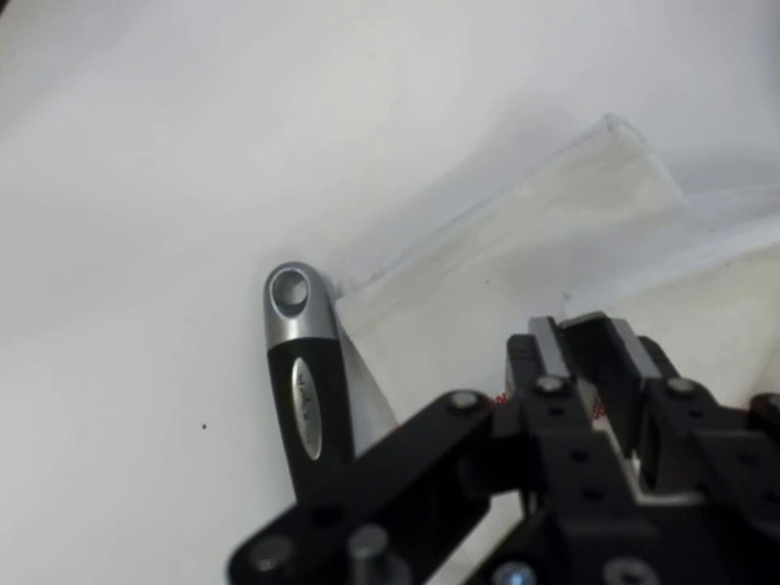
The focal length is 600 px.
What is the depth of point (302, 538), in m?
0.084
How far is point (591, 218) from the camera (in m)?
0.226
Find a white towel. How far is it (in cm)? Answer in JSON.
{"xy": [704, 265], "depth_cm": 20.2}
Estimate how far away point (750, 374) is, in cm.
21.8
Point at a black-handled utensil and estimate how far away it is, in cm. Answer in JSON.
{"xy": [306, 364], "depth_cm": 22.6}
